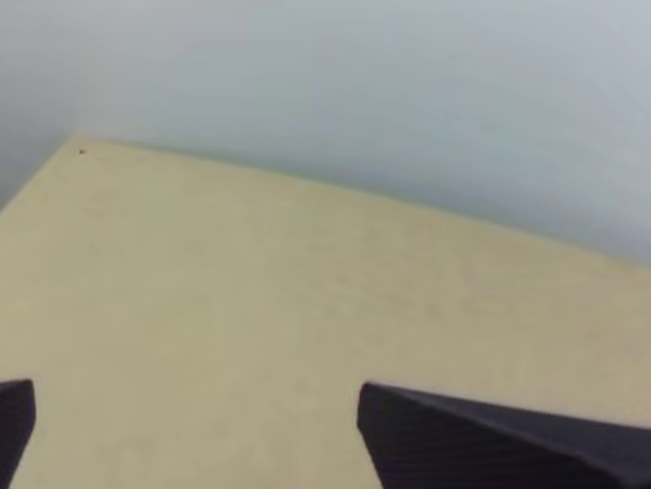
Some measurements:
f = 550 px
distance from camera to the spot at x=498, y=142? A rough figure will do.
approximately 52 cm
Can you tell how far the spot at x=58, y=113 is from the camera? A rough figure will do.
approximately 49 cm
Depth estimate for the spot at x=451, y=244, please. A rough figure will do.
approximately 49 cm
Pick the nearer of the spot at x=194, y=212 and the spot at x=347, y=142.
the spot at x=194, y=212
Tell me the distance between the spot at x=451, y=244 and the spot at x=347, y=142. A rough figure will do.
approximately 14 cm
